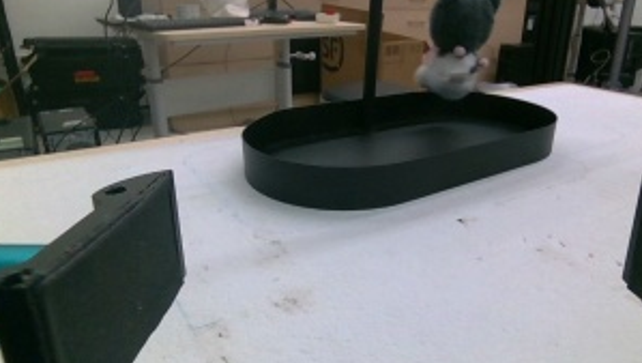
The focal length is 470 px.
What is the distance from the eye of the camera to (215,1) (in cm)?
176.6

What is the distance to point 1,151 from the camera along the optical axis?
1290 millimetres

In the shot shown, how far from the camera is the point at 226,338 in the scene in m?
0.199

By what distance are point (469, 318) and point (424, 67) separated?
31.3cm

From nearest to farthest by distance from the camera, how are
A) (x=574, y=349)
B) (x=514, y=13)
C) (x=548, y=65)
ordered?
(x=574, y=349) < (x=548, y=65) < (x=514, y=13)

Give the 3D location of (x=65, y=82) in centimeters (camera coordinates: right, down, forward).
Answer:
(-129.1, -50.4, 244.3)

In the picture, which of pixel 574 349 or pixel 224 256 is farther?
pixel 224 256

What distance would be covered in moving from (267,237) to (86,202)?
0.440ft

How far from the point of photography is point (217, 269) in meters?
0.246

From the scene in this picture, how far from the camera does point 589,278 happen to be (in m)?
0.230

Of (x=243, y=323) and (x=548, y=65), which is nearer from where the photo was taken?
(x=243, y=323)

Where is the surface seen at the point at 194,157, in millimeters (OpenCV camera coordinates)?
(-104, -20, 397)

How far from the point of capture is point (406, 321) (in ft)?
0.672

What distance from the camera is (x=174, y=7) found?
1.800 m

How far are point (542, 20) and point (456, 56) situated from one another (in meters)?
1.186

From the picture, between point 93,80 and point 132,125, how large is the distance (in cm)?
29.7

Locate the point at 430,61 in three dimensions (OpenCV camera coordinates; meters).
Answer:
(0.110, -0.121, 0.456)

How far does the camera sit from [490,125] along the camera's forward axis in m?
0.481

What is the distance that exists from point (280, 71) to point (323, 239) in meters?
1.894

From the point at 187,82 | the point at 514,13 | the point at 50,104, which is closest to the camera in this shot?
the point at 187,82

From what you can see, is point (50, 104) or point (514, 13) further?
point (514, 13)

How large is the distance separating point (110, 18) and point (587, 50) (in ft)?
11.071

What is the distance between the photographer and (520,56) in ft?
10.075
